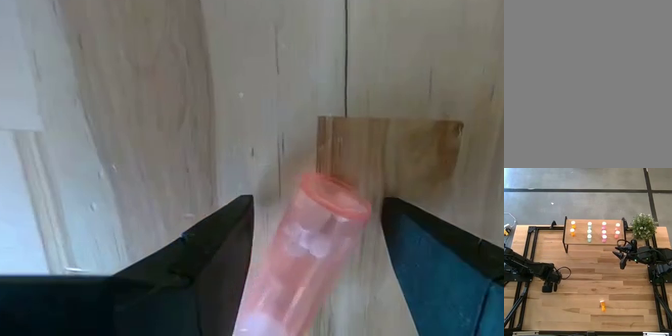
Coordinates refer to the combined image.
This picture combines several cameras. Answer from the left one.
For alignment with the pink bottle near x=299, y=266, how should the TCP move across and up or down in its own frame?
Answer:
left 0.9 centimeters / down 1.9 centimeters
